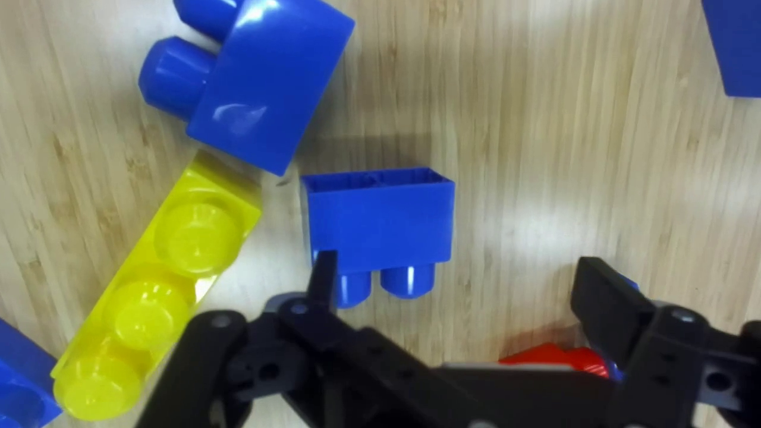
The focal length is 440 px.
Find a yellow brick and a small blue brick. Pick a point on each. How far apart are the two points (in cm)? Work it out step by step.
Yellow brick: at (158, 286), depth ≈ 14.6 cm
Small blue brick: at (380, 219), depth ≈ 17.6 cm
Difference in the image plane ≈ 7.7 cm
Depth difference = 17.6 − 14.6 = 3.0 cm
Straight-line distance = √(difference in the image plane² + depth difference²) = √(7.7² + 3.0²) = 8.3 cm
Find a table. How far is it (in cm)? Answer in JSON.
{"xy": [535, 148], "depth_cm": 22.6}
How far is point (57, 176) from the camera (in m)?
0.174
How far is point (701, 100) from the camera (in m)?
0.244
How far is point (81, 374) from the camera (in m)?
0.147
